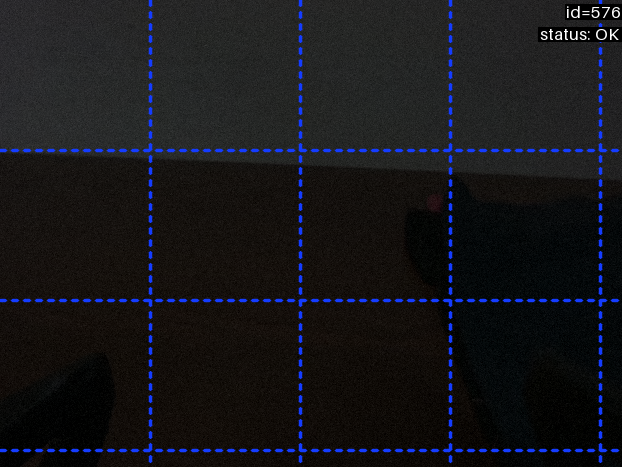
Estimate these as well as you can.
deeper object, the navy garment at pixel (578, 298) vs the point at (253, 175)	the point at (253, 175)
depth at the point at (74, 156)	64 centimetres
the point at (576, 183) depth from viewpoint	57 centimetres
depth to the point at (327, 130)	58 centimetres
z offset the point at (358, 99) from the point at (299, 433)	30 centimetres
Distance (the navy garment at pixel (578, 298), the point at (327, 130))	37 centimetres
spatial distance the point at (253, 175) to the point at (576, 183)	44 centimetres
